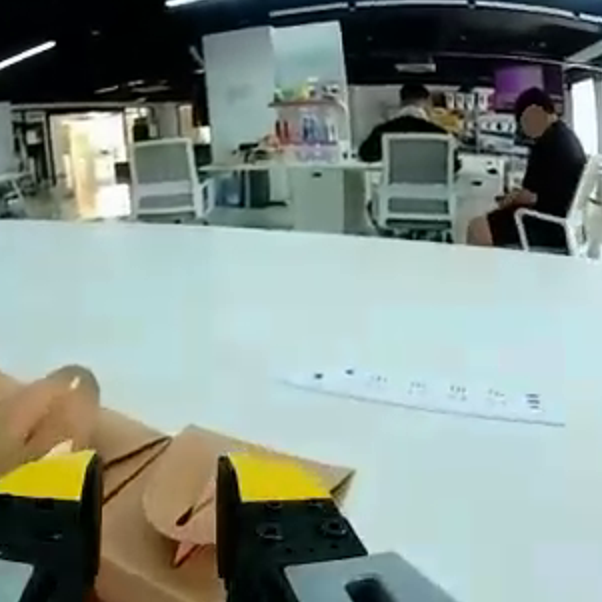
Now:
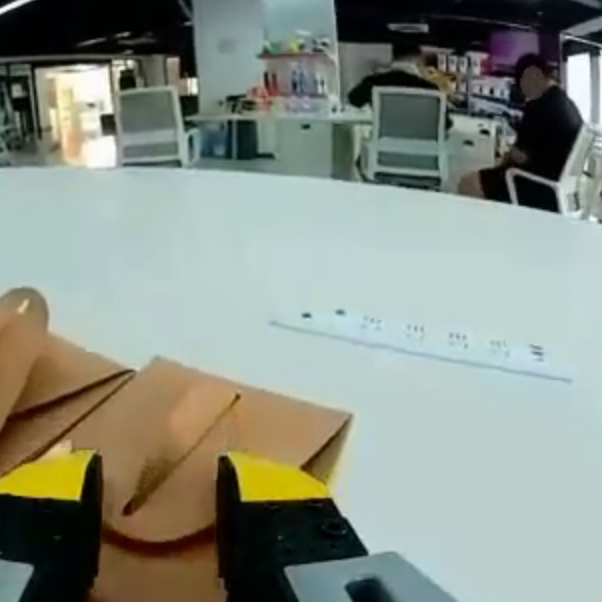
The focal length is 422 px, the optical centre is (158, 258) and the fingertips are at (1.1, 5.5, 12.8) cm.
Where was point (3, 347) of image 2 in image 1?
[60, 419]
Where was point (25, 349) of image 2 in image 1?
[80, 421]
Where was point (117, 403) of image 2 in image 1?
[158, 465]
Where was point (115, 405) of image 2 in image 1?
[157, 466]
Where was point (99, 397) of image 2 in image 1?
[143, 460]
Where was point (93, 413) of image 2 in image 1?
[139, 474]
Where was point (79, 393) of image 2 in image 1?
[126, 457]
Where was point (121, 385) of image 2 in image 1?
[161, 449]
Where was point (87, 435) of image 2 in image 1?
[137, 493]
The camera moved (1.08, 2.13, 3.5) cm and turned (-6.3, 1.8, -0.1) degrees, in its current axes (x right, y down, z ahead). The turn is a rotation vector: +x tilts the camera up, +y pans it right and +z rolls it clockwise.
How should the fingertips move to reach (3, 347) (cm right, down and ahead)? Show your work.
In image 1: (60, 419)
Lens distortion: too large to triangulate
Estimated depth ≈ 16.8 cm
Right of the camera ≈ -6.6 cm
Down from the camera ≈ 3.7 cm
Offset = (right, down, depth) − fingertips = (-6.6, 3.7, 16.8) − (1.1, 5.5, 12.8) = (-7.7, -1.8, 4.0) cm
Between the fingers? no
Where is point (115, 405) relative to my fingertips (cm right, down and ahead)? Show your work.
In image 1: (157, 466)
Lens distortion: too large to triangulate
Estimated depth ≈ 16.0 cm
Right of the camera ≈ -1.7 cm
Down from the camera ≈ 5.8 cm
Offset = (right, down, depth) − fingertips = (-1.7, 5.8, 16.0) − (1.1, 5.5, 12.8) = (-2.8, 0.3, 3.2) cm
Between the fingers? no
